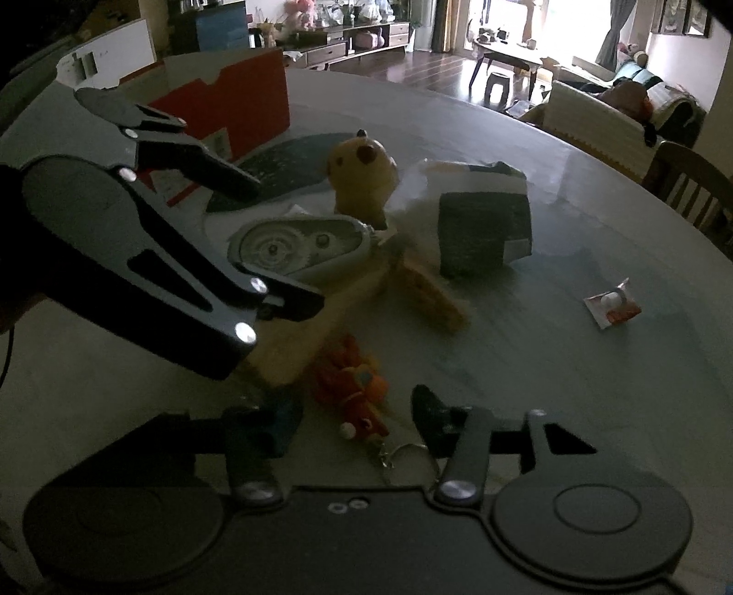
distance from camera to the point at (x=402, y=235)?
21.2 cm
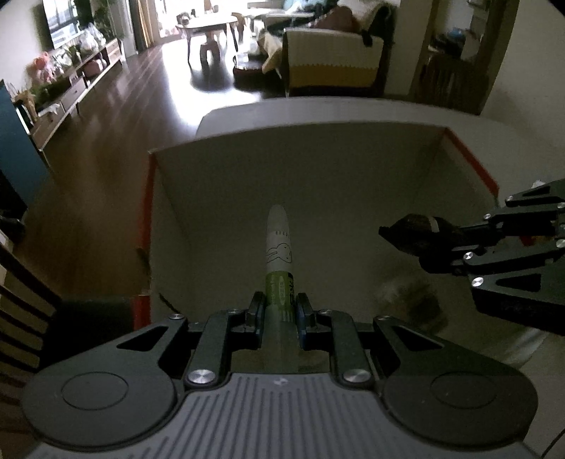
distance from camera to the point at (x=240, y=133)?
18.7 cm
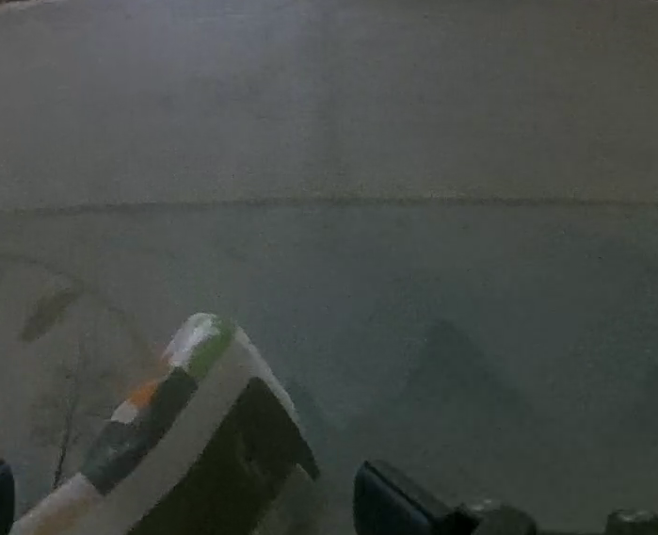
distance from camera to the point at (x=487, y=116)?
35.1 cm
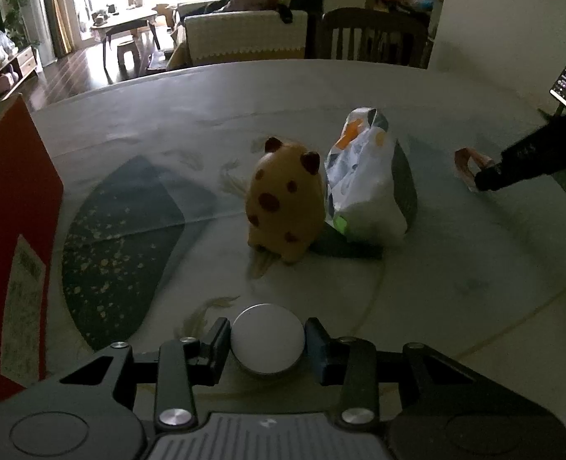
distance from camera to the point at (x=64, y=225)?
21.4 cm
